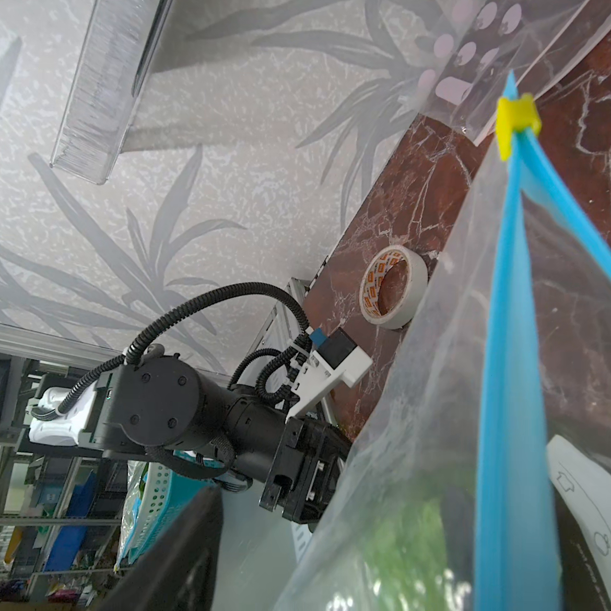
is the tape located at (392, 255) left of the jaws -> No.
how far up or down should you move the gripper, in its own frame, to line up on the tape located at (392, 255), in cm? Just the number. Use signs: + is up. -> -6.0
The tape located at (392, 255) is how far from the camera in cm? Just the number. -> 43.6
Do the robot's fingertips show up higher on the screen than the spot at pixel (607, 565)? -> Yes.
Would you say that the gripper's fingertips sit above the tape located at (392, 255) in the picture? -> No.
